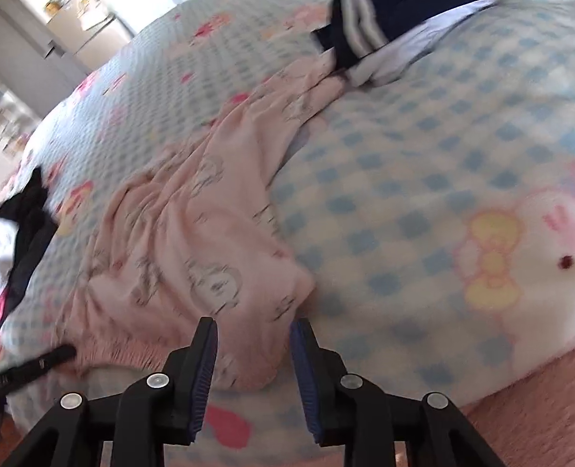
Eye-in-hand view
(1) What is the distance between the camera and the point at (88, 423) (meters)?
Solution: approximately 0.05 meters
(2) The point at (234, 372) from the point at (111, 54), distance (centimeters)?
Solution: approximately 247 centimeters
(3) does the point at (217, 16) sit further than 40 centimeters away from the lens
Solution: yes
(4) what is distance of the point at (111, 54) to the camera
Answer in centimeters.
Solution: approximately 165 centimeters
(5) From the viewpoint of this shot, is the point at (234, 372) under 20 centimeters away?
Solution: yes
